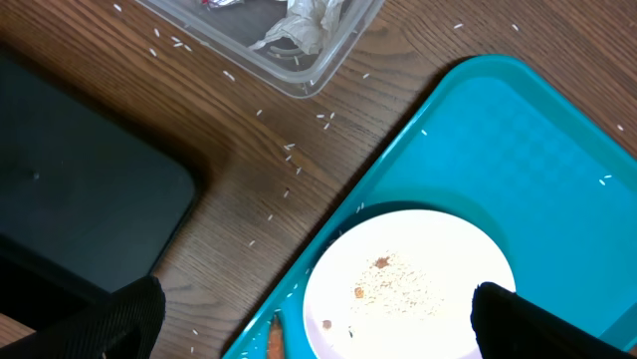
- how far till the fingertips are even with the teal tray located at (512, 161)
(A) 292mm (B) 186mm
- B
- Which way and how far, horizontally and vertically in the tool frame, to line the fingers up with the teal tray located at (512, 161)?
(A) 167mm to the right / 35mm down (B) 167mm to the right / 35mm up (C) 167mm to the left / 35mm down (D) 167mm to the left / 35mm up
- A
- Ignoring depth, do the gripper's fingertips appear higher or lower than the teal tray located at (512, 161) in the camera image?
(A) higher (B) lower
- B
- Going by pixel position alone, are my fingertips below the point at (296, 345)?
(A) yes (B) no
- B
